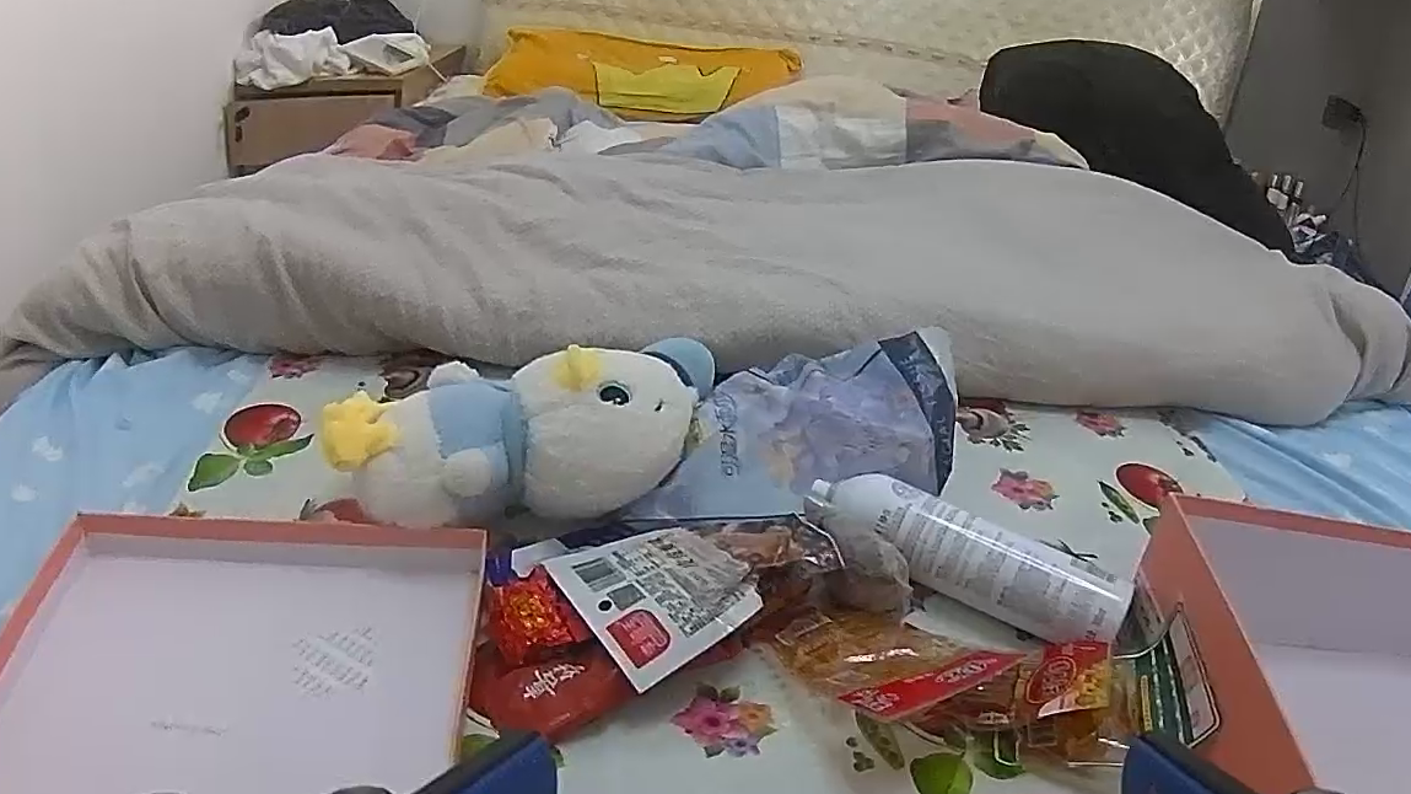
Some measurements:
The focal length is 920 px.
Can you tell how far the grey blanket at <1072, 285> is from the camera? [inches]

36.9 in or so.

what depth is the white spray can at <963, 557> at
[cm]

I'd estimate 59.9 cm.

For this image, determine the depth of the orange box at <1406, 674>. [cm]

Depth: 64.1 cm.

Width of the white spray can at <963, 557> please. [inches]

2.1 in

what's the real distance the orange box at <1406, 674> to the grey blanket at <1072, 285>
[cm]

About 52.6 cm.

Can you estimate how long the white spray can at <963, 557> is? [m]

It's 0.230 m long.

